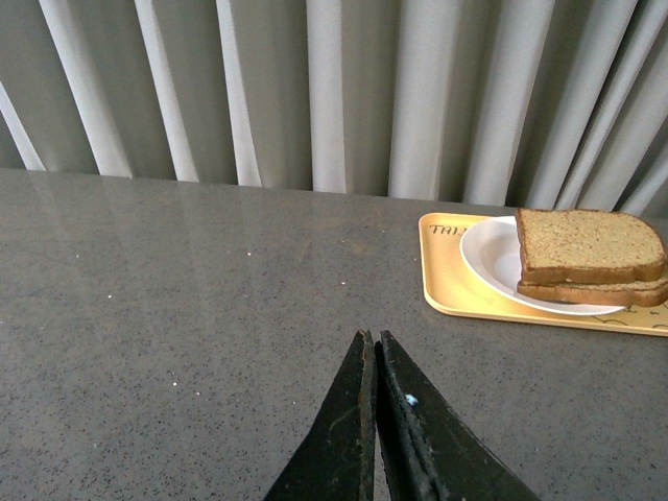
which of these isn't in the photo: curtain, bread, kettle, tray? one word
Kettle
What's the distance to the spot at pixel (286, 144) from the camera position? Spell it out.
twenty-eight inches
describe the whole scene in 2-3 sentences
A dark speckled tabletop, mostly bare, with a pale grey pleated curtain behind it. On the right, a yellow-orange tray holds a white dish with slices of brown bread stacked on it. Dark pointed gripper fingers come in from the bottom of the frame.
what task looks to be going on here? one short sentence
It looks like a tabletop food-handling setup, but the gripper isn't holding anything visible so the exact task isn't clear.
